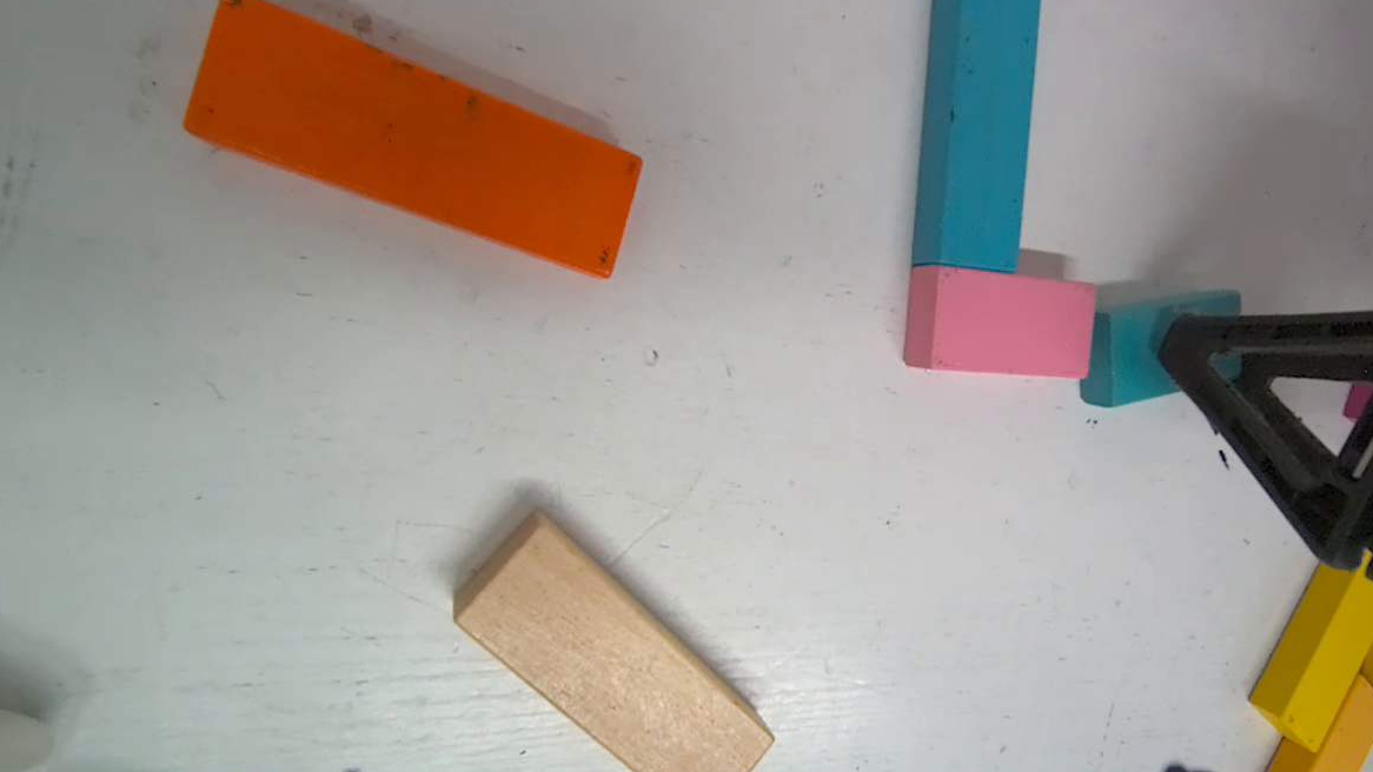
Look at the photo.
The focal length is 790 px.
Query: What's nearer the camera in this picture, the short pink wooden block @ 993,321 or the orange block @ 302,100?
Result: It's the orange block.
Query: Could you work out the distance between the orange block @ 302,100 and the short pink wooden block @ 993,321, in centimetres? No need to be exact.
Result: They're about 18 centimetres apart.
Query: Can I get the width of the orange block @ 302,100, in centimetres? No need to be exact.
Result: Best guess: 3 centimetres.
